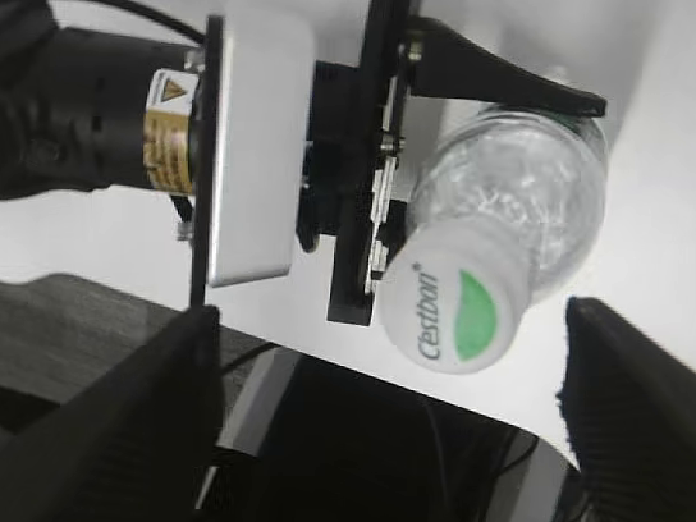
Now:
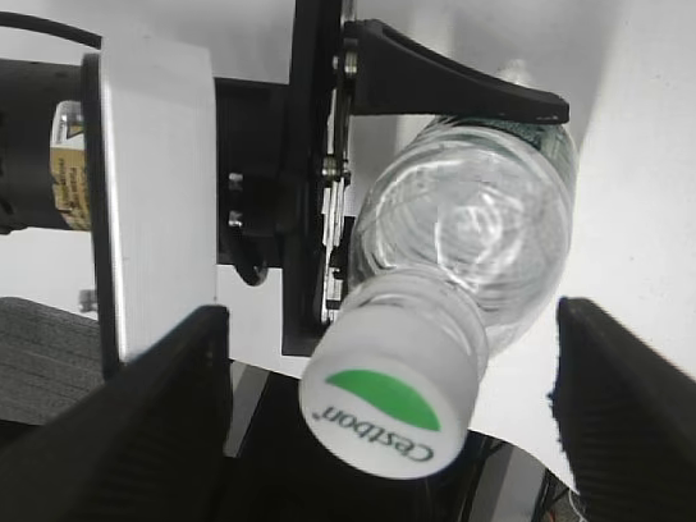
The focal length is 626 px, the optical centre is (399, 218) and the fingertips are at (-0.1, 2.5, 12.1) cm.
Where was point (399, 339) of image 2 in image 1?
[474, 245]
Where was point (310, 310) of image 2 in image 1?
[355, 280]
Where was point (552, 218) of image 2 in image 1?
[589, 192]
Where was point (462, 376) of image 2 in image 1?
[516, 284]
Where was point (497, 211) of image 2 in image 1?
[541, 181]
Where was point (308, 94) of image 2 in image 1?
[375, 75]
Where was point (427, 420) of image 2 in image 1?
[487, 318]
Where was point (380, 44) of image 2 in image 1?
[444, 36]
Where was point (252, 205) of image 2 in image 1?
[318, 169]
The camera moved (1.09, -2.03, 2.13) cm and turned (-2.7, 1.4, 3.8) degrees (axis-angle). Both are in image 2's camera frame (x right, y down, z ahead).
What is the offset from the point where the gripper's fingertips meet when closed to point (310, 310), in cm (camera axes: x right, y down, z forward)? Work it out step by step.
Same point in image 1: (355, 280)
Lens distortion: small
With the camera's turn undone = (355, 280) rotated by (2.7, -1.4, -3.8) degrees = (343, 254)
Parallax in y = 254 − 310 = -56 px
Pixels from centre = 254 − 218 = 36 px
Depth = (focal length × move down − pixels from centre × move ahead) ÷ parallax = (626 × (-2.03) − 36 × 2.13) ÷ (-56) = (-1270.78 − 76.68) ÷ (-56) = -1347.46 ÷ (-56) = 24.1 cm
Right of the camera = (x − centre x) × depth ÷ focal length = (310 − 399) × 24.1 ÷ 626 = -3.4 cm
Down from the camera = (y − centre y) × depth ÷ focal length = (310 − 218) × 24.1 ÷ 626 = 3.5 cm
From the fingertips = (right, down, depth) − fingertips = (-3.4, 3.5, 24.1) − (-0.1, 2.5, 12.1) = (-3.3, 1.0, 12.0) cm
Between the fingers? no
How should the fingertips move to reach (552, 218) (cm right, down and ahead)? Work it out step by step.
Same point in image 1: (589, 192)
Lens distortion: small
With the camera's turn undone = (589, 192) rotated by (2.7, -1.4, -3.8) degrees = (570, 151)
Parallax in y = 151 − 218 = -67 px
Pixels from centre = 151 − 218 = -67 px
Depth = (focal length × move down − pixels from centre × move ahead) ÷ parallax = (626 × (-2.03) − (-67) × 2.13) ÷ (-67) = (-1270.78 − (-142.71)) ÷ (-67) = -1128.07 ÷ (-67) = 16.8 cm
Right of the camera = (x − centre x) × depth ÷ focal length = (552 − 399) × 16.8 ÷ 626 = 4.1 cm
Down from the camera = (y − centre y) × depth ÷ focal length = (218 − 218) × 16.8 ÷ 626 = 0.0 cm
From the fingertips = (right, down, depth) − fingertips = (4.1, 0.0, 16.8) − (-0.1, 2.5, 12.1) = (4.2, -2.5, 4.7) cm
Between the fingers? no
